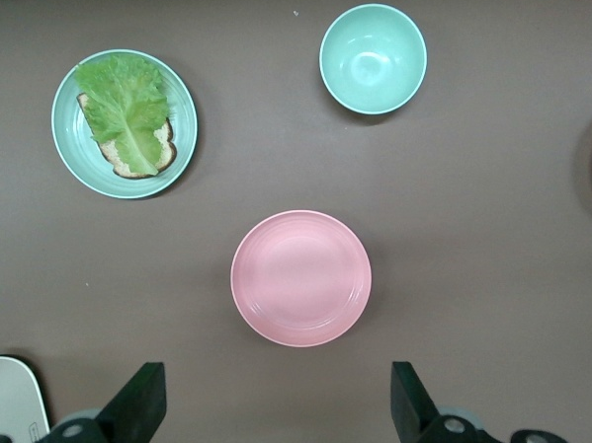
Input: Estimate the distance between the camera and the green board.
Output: No green board visible
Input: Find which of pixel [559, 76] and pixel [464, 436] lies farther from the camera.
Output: Pixel [559, 76]
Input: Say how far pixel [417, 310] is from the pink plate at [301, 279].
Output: Roughly 0.177 m
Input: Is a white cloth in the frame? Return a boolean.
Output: False
